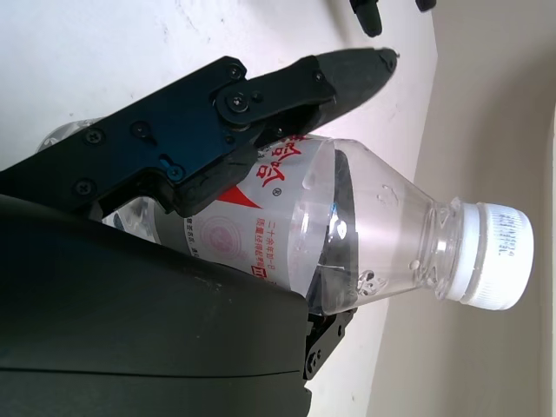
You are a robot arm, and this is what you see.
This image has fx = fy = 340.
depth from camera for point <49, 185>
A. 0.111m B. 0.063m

B.

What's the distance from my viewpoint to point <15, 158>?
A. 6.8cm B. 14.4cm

B.

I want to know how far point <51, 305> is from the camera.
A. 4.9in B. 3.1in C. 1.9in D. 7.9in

C.

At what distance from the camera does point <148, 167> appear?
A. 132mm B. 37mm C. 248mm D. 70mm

D.

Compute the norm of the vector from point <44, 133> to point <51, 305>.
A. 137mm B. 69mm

A.

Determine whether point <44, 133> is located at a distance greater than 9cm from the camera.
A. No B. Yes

B.

